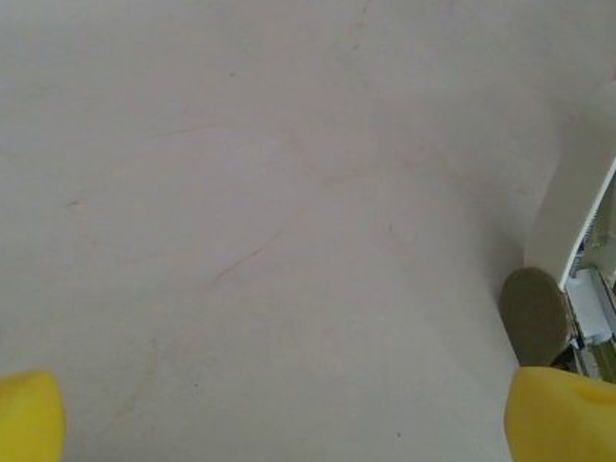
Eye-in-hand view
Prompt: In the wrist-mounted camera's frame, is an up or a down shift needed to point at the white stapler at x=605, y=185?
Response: Up.

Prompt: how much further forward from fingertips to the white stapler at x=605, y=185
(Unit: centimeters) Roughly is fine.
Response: 6cm.

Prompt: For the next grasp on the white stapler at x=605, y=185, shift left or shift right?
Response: Right.

